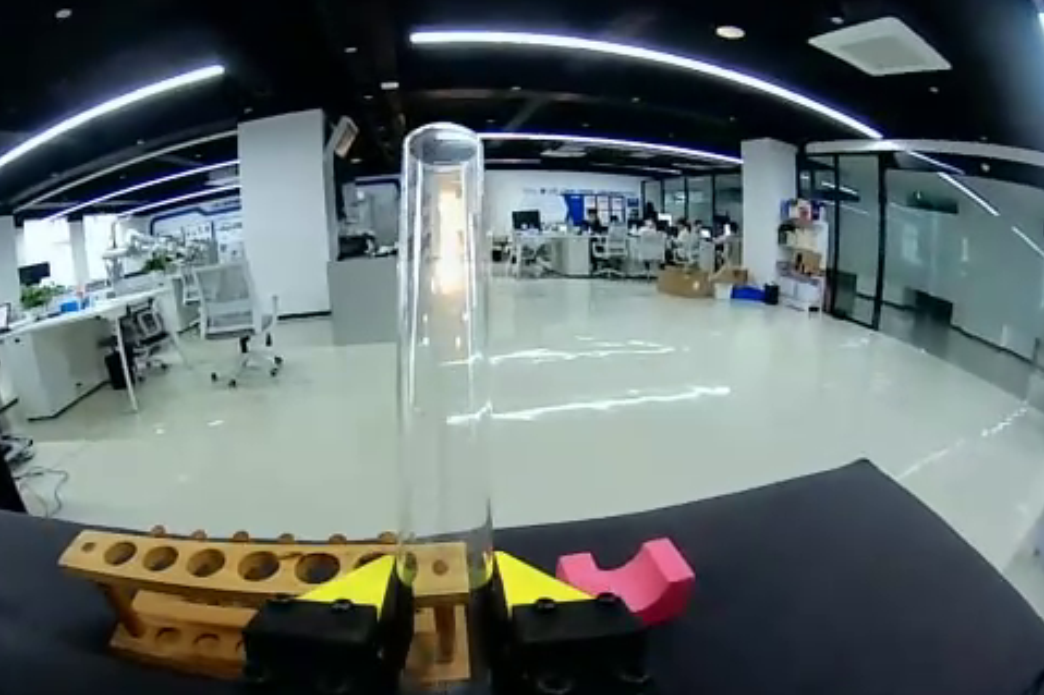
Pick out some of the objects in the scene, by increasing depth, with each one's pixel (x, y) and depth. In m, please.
1. wooden test tube rack: [184, 604]; 0.243 m
2. pink plastic block: [657, 582]; 0.243 m
3. white office chair: [229, 301]; 2.958 m
4. white office chair: [142, 330]; 3.278 m
5. cardboard box: [805, 262]; 4.841 m
6. cardboard box: [678, 282]; 5.650 m
7. white office chair: [687, 245]; 5.825 m
8. white office chair: [650, 245]; 5.911 m
9. white office chair: [609, 253]; 6.036 m
10. white desk: [569, 253]; 6.092 m
11. white office chair: [528, 247]; 6.128 m

